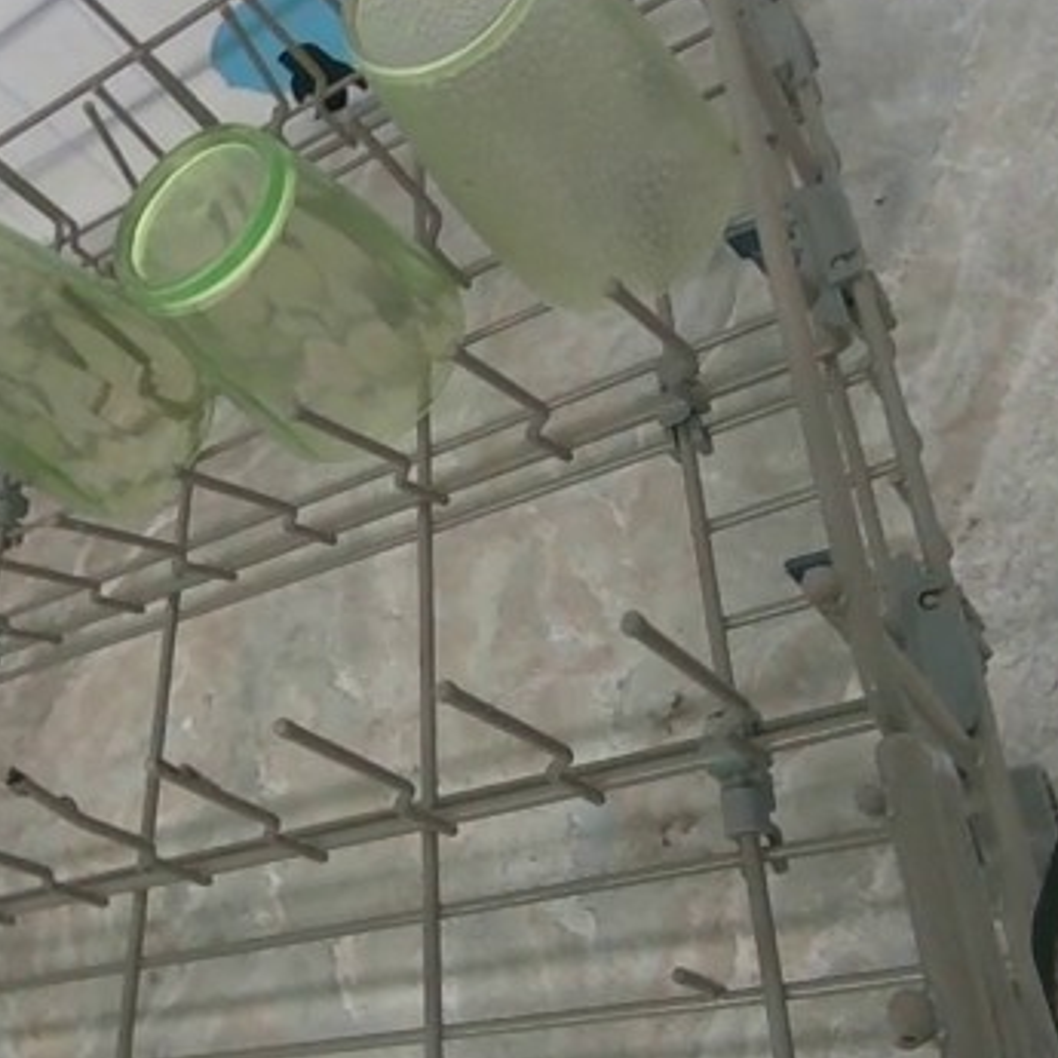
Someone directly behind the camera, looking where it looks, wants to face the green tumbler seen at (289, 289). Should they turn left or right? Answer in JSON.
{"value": "left"}
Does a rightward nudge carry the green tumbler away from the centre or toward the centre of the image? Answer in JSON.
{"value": "toward the centre"}
